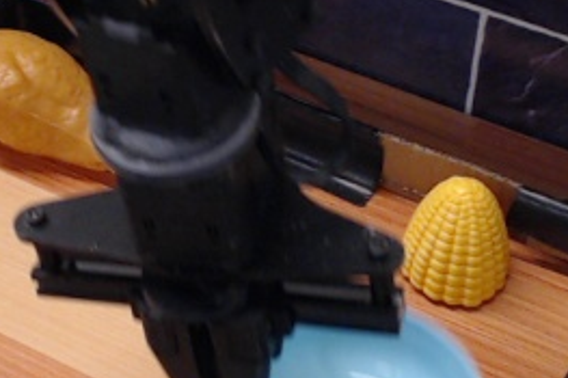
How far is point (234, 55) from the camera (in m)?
0.276
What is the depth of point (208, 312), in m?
0.355
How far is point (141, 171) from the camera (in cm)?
29.5
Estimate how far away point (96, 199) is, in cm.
35.4
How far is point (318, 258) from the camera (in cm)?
32.9
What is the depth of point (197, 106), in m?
0.285
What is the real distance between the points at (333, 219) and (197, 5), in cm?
9.5
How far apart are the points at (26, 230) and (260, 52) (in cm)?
9.6
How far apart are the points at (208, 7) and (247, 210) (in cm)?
7.7
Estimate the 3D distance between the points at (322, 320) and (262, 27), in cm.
9.5
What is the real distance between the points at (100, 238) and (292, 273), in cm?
5.3
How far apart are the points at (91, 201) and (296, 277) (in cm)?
6.2
